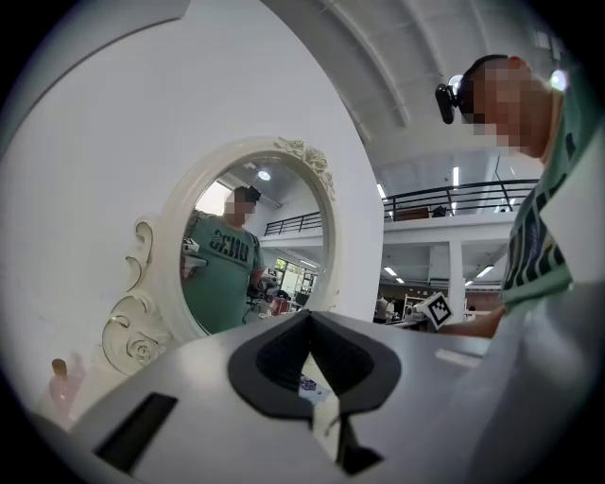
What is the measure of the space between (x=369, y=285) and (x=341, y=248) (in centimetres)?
47.0

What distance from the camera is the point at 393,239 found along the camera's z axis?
2691 mm

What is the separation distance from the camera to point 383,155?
379.1 cm

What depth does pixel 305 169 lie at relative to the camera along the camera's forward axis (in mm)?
465

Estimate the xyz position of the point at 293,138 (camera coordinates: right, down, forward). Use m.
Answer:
(-0.036, -0.339, 0.407)

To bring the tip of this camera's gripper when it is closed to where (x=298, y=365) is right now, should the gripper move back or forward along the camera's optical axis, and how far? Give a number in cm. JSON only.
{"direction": "back", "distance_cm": 2.4}

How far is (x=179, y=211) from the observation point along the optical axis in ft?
0.672

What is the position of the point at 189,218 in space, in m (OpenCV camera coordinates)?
(-0.213, -0.043, 0.222)

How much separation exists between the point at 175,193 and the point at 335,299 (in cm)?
58.2

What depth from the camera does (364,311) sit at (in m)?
0.806

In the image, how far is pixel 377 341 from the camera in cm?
6.0

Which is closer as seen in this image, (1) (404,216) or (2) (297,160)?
(2) (297,160)

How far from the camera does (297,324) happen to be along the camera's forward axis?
88mm

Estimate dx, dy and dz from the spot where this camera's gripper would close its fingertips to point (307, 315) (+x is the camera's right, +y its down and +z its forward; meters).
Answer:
(-0.006, 0.001, -0.012)

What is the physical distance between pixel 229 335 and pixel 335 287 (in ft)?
1.673

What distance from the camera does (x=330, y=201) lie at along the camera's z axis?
20.91 inches

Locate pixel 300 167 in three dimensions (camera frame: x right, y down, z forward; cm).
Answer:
(-1.5, -25.6, 45.8)

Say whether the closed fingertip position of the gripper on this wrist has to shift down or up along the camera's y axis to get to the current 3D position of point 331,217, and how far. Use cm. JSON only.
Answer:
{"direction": "up", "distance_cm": 14.8}

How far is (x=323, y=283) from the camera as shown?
51.8 centimetres

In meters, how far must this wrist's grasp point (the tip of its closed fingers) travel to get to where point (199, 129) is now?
0.400

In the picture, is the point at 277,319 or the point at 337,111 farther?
the point at 337,111

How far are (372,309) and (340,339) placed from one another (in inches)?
43.52

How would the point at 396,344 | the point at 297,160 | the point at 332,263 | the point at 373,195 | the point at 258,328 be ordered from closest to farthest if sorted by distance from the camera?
1. the point at 396,344
2. the point at 258,328
3. the point at 297,160
4. the point at 332,263
5. the point at 373,195

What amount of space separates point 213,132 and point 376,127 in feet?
16.469

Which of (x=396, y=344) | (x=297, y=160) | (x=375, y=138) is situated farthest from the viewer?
(x=375, y=138)

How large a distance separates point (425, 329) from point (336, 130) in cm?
90.7

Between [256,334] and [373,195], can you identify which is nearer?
[256,334]
